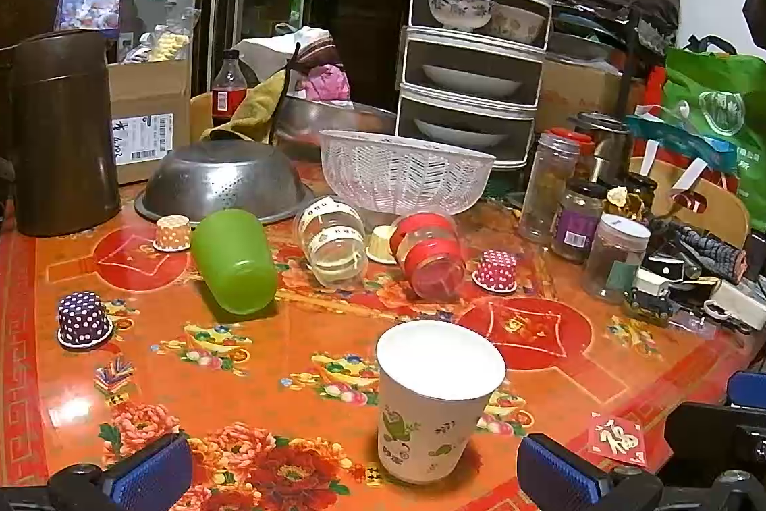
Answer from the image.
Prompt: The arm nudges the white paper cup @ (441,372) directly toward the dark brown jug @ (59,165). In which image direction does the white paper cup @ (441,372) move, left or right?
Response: left

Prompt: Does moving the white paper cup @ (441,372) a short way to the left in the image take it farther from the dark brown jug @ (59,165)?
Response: no

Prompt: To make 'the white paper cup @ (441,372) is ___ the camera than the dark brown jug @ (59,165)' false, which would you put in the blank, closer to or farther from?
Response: farther from

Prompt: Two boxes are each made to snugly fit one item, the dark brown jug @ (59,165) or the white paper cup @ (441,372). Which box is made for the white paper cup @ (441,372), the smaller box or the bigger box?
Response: the smaller box

